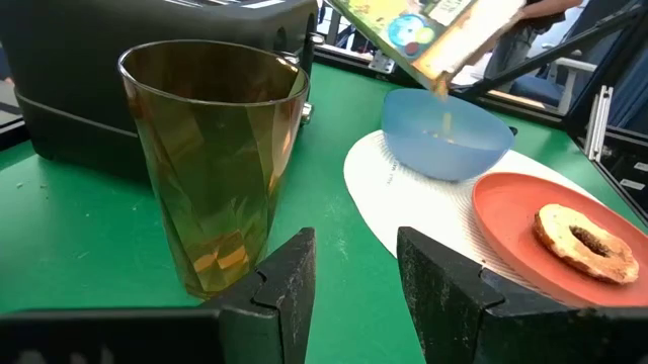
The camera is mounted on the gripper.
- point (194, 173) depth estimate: 15.4 cm
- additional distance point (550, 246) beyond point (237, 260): 13.6 cm
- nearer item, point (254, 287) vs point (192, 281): point (254, 287)
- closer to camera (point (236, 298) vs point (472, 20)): point (236, 298)
